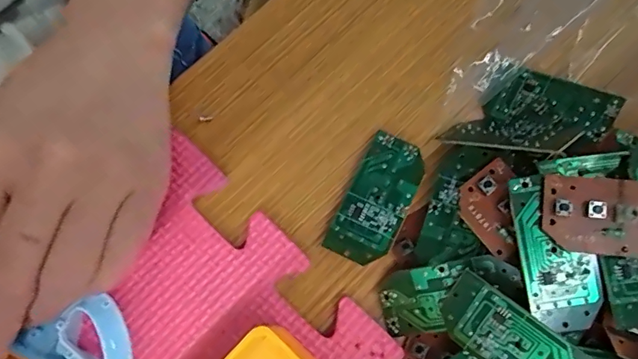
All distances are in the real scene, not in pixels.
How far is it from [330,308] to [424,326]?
0.142 feet

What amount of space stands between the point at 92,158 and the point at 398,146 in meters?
0.12

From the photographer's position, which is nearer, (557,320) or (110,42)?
(557,320)

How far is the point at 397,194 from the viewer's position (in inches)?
8.37

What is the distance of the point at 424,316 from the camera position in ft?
0.65

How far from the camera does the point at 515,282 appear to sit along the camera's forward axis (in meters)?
0.18

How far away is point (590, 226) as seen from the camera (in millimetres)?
167

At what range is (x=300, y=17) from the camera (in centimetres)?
25.2

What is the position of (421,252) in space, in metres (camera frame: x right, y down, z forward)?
(0.046, 0.032, 0.204)

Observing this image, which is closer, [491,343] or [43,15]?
[491,343]

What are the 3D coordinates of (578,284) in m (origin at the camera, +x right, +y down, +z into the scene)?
(0.099, 0.040, 0.169)

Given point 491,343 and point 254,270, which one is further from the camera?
point 254,270

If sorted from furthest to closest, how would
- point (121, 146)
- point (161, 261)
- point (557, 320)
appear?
point (161, 261)
point (121, 146)
point (557, 320)

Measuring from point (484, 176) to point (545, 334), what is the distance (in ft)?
0.22

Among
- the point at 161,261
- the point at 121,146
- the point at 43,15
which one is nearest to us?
the point at 121,146

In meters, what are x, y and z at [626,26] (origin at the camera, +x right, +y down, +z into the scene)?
(0.136, -0.068, 0.197)

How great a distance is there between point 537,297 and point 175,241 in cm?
15.5

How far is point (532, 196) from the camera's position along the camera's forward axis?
0.18m

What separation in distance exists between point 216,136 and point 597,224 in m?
0.18

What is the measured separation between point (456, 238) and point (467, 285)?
0.069 ft

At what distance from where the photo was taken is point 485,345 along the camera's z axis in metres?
0.17

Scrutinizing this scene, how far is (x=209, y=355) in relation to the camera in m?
0.20

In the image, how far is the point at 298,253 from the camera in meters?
0.21
